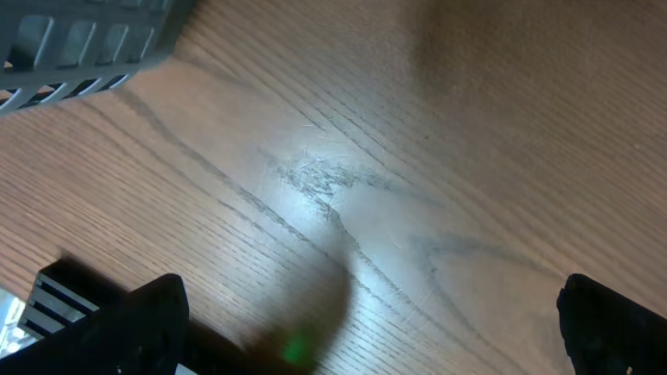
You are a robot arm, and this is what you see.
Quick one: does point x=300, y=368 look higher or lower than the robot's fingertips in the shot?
Point x=300, y=368 is lower in the shot.
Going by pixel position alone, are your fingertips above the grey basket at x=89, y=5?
No.
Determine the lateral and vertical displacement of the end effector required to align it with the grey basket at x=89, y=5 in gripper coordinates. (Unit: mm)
The in-plane displacement from the gripper axis to the grey basket at x=89, y=5 amounts to 115 millimeters left and 61 millimeters up.
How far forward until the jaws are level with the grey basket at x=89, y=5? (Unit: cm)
The approach-axis offset between the TCP and the grey basket at x=89, y=5 is 9.9 centimeters.
